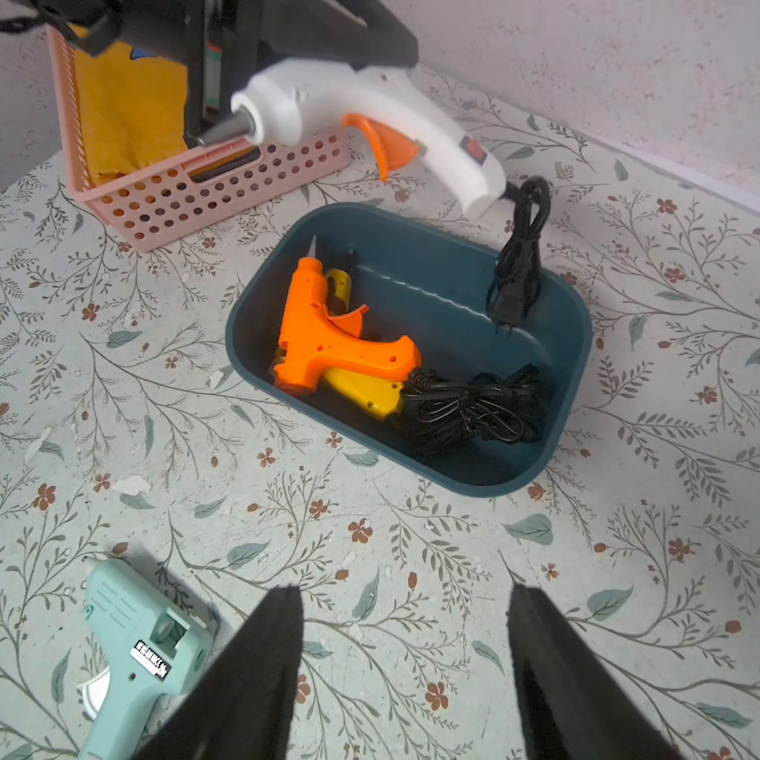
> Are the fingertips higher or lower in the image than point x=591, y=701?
The fingertips are higher in the image.
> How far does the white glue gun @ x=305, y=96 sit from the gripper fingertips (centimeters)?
My estimate: 18.3 cm.
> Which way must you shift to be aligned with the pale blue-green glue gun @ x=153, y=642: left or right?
The pale blue-green glue gun @ x=153, y=642? left.
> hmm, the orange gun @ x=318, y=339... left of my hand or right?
The orange gun @ x=318, y=339? left.
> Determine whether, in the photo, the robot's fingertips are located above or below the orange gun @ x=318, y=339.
The robot's fingertips appear below the orange gun @ x=318, y=339 in the photo.
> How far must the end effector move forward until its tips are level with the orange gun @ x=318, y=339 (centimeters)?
Approx. 23.8 cm.
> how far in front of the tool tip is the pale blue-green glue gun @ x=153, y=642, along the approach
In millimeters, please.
The pale blue-green glue gun @ x=153, y=642: 105 mm.
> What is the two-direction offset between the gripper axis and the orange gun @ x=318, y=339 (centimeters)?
Move the gripper 6.8 cm left and 3.6 cm down.
